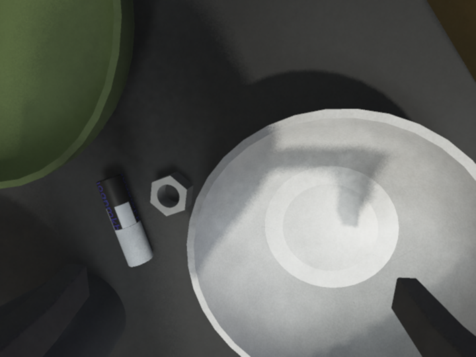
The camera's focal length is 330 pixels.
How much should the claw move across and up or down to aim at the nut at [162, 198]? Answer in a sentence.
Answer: 4.3 cm to the left and 0.9 cm up should do it.
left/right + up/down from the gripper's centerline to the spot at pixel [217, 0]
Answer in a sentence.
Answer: Go 1.2 cm to the left and 10.6 cm up.
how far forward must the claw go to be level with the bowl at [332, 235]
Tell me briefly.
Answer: About 4.8 cm along the axis.
